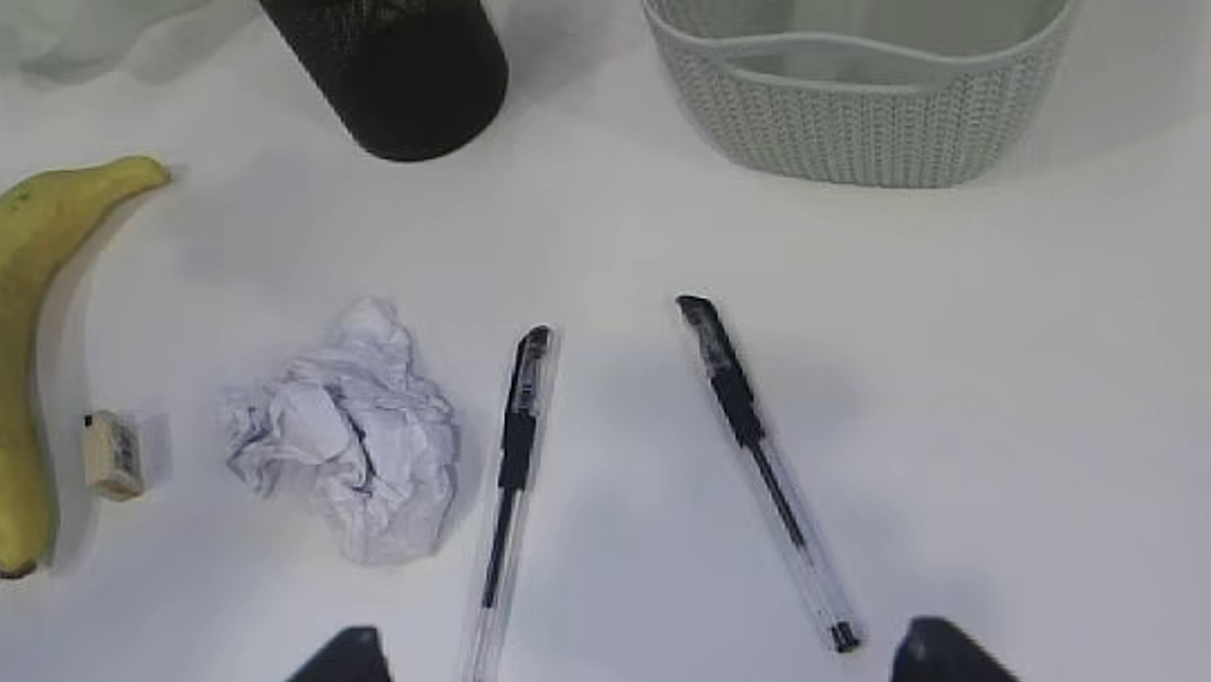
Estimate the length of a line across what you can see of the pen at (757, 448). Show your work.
Actual size: about 14.8 cm
Opposite edges: (691, 297), (847, 652)
Size in the image = sqrt((847 - 691)^2 + (652 - 297)^2) = 388 px
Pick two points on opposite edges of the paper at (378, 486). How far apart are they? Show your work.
Actual size: about 9.3 cm
Opposite edges: (293, 361), (425, 554)
Size in the image = sqrt((425 - 293)^2 + (554 - 361)^2) = 234 px
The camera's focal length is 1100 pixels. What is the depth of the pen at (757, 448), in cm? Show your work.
Distance = focal length * actual size / size in the image = 1100 * 14.8 / 388 = 42.0 cm
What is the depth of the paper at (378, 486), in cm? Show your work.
Distance = focal length * actual size / size in the image = 1100 * 9.3 / 234 = 43.7 cm
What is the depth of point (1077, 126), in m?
0.436
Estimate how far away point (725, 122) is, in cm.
42.0
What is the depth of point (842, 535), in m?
0.392
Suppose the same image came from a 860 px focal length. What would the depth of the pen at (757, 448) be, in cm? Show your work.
Distance = focal length * actual size / size in the image = 860 * 14.8 / 388 = 32.8 cm
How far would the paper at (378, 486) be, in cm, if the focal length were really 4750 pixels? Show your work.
Distance = focal length * actual size / size in the image = 4750 * 9.3 / 234 = 188.8 cm
